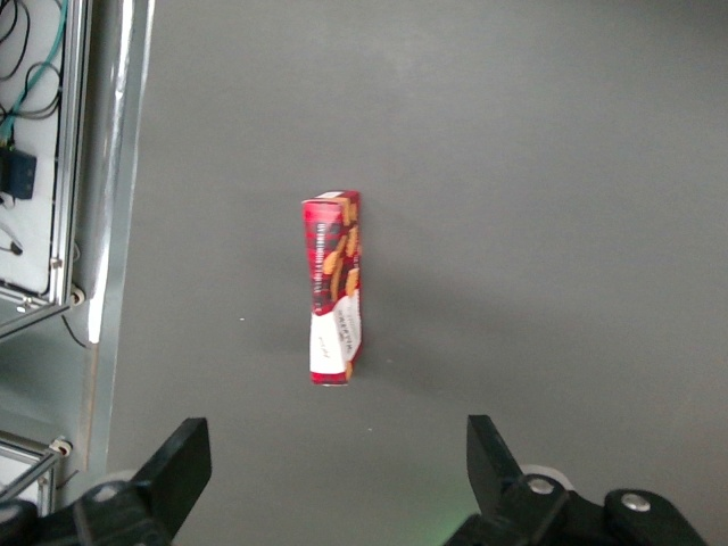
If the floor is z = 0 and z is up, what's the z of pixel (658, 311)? 0.0 centimeters
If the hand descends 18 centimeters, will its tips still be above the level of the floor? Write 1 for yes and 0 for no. 1
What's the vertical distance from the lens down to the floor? 55.1 centimeters
